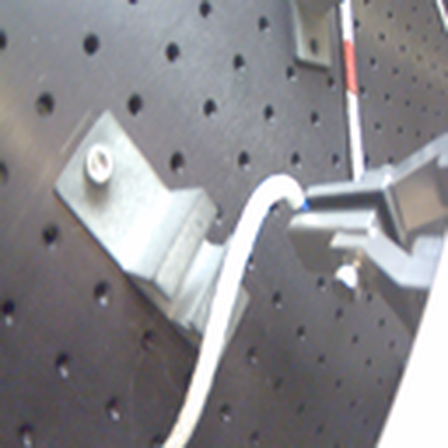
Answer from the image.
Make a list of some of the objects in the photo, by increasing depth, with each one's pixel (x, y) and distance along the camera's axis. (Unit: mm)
1. silver metal bracket: [152, 232]; 130 mm
2. silver metal bracket: [313, 40]; 193 mm

